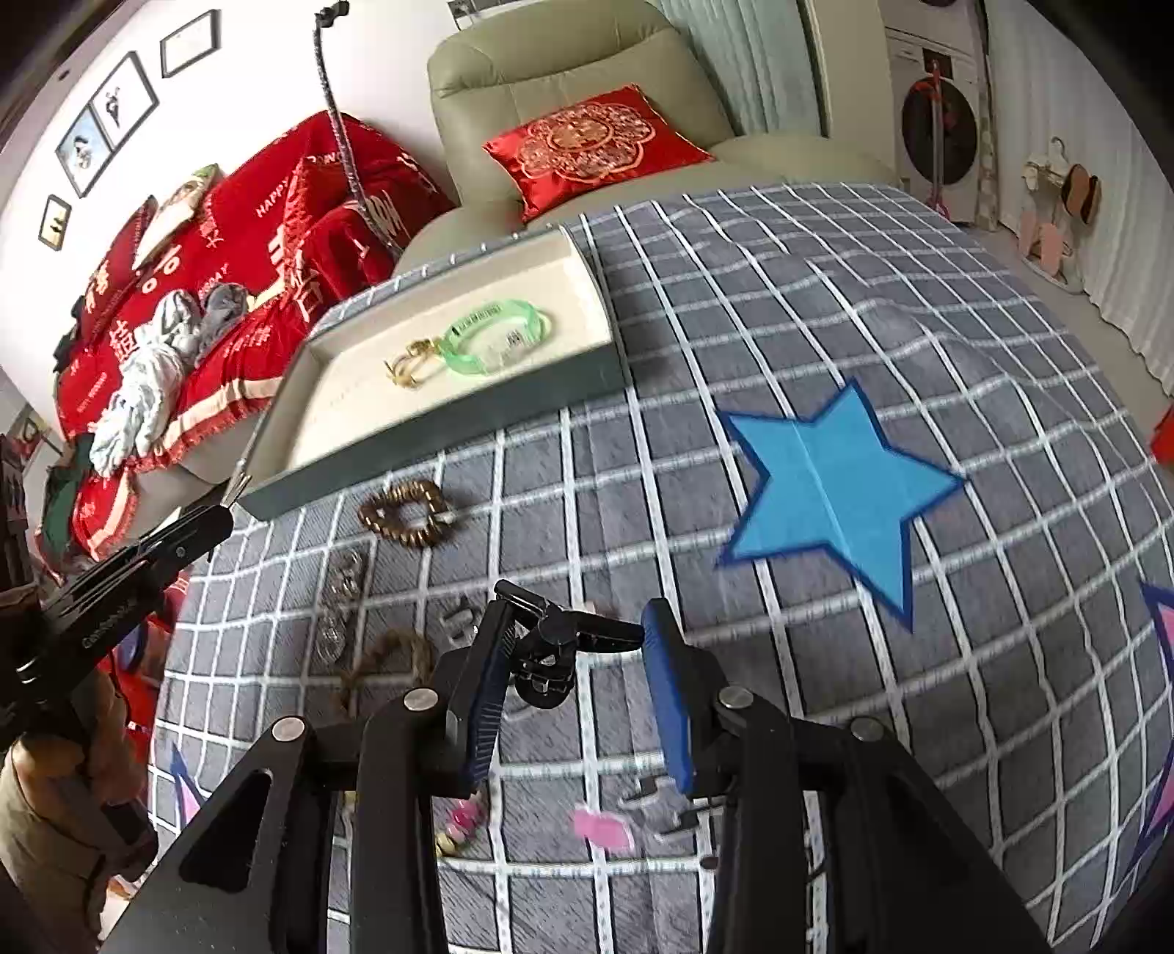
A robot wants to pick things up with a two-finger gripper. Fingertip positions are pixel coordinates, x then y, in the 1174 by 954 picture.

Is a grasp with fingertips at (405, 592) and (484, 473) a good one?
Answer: No

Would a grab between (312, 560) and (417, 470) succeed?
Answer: No

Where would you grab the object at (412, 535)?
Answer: [[387, 563], [434, 476]]

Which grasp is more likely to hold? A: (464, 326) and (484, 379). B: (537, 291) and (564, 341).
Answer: A

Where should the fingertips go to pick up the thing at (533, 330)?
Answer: [[384, 403], [430, 368]]

